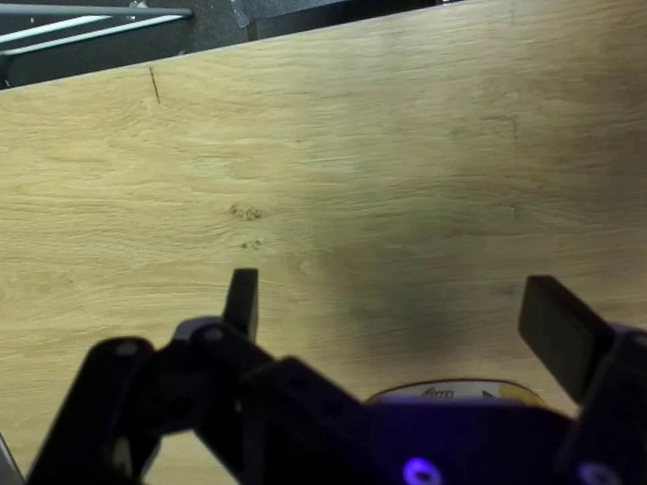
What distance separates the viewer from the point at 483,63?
0.31 metres

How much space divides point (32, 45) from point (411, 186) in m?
1.39

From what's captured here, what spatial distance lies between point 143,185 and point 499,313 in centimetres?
28.5

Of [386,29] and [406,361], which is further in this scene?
[406,361]

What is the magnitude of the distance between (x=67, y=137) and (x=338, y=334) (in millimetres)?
262

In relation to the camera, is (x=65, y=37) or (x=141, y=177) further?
(x=65, y=37)

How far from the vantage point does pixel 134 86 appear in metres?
0.34

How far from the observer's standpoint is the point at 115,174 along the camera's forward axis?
1.224ft

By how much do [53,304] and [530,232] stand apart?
40.0 centimetres

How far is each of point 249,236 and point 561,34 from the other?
24.0 centimetres

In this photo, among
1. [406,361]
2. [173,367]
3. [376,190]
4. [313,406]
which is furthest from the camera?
[406,361]

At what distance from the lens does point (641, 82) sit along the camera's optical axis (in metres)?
0.30

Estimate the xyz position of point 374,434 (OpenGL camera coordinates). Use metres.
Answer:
(0.008, -0.030, -0.078)

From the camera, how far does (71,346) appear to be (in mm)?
452

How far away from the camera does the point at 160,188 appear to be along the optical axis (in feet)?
1.22

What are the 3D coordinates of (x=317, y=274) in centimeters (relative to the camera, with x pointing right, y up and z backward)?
(-0.5, -2.5, -38.3)

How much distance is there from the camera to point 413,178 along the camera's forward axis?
343 millimetres

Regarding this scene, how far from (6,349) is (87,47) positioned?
3.584ft

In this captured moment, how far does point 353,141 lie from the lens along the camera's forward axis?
33.8 centimetres

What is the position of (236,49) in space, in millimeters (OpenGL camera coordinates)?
(-58, 128, -325)

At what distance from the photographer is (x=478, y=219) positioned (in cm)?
34.9

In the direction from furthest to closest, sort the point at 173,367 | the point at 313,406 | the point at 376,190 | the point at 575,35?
the point at 376,190 > the point at 575,35 > the point at 173,367 > the point at 313,406

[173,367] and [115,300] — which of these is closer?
[173,367]
